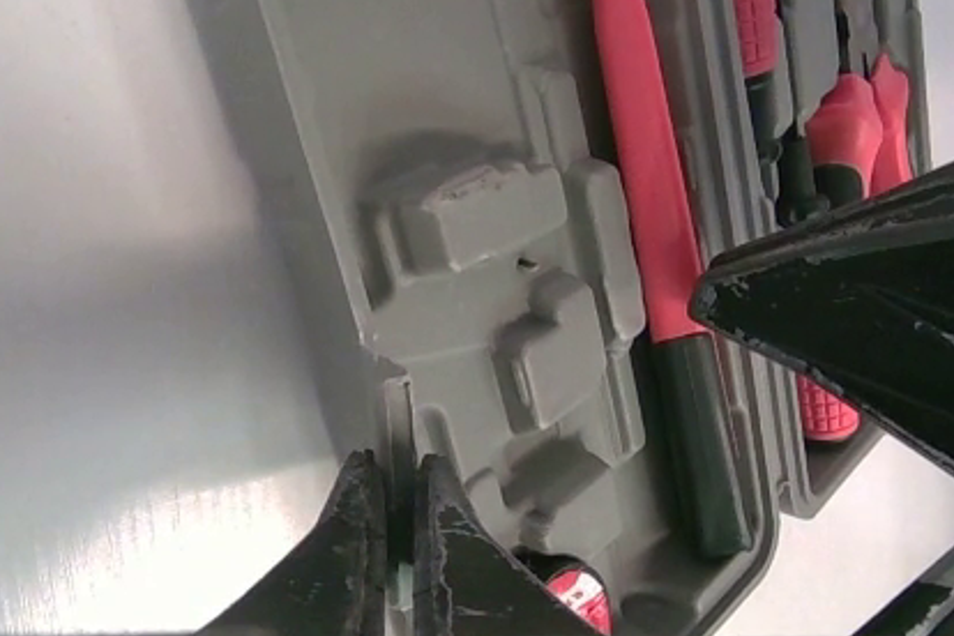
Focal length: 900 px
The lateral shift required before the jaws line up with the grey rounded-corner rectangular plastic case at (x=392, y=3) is 0.2 cm to the left.
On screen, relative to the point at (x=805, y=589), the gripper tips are higher.
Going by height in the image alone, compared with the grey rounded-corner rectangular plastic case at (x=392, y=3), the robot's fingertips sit lower.
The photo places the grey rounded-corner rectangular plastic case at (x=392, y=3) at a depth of 17.3 cm.
